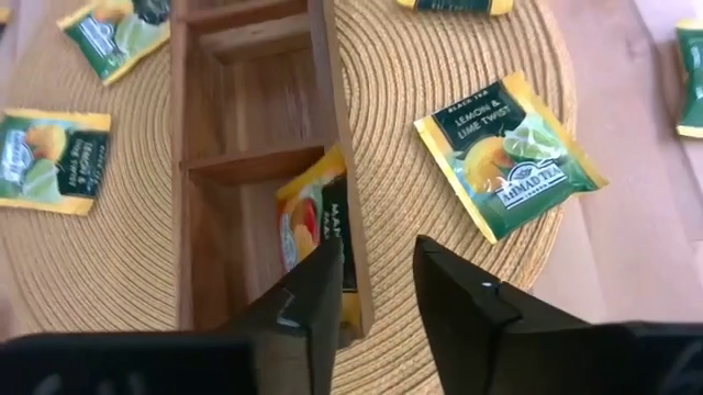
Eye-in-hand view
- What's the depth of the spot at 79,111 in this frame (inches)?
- 9.3 in.
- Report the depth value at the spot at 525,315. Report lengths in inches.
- 2.4 in.
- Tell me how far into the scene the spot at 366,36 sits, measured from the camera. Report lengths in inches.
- 8.5 in.
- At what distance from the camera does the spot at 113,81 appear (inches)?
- 9.3 in.
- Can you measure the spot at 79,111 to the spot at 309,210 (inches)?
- 7.6 in.
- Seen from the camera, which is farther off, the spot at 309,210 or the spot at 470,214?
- The spot at 470,214.
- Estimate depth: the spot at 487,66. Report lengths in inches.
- 7.9 in.
